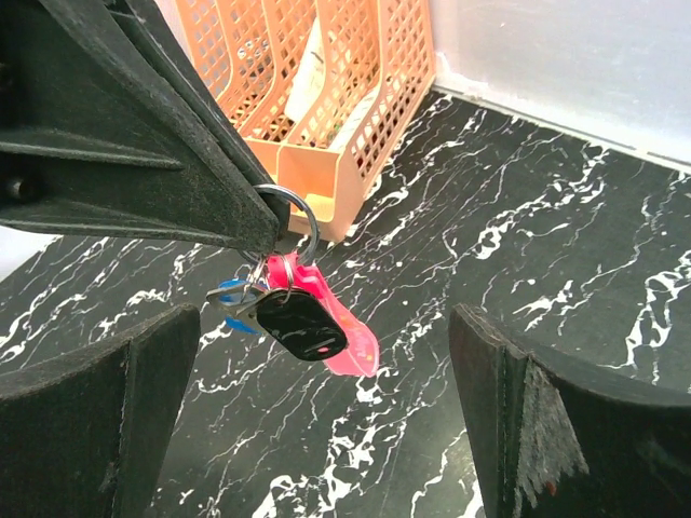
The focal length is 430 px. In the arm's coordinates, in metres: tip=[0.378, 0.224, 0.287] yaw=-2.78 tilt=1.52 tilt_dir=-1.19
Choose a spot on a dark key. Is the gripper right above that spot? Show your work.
Dark key: pixel (298, 321)
Spot straight below the gripper: (323, 310)
Error right in the picture ~ -0.009 m
Error up in the picture ~ -0.003 m
Picture right, in the arm's axes = (cos(yaw), sin(yaw)) = (cos(-2.78), sin(-2.78)) = (-0.935, -0.354)
Picture up, in the arm's axes = (-sin(yaw), cos(yaw)) = (0.354, -0.935)
Move = error right * picture right + error up * picture up = -0.009 * (-0.935, -0.354) + (-0.003) * (0.354, -0.935) = (0.007, 0.006) m
New position = tip + move = (0.378, 0.224) + (0.007, 0.006) = (0.385, 0.230) m
Length of the move = sqrt(0.007**2 + 0.006**2) = 0.009 m
Lined up (within 0.02 m)? 0.009 < 0.02, so yes
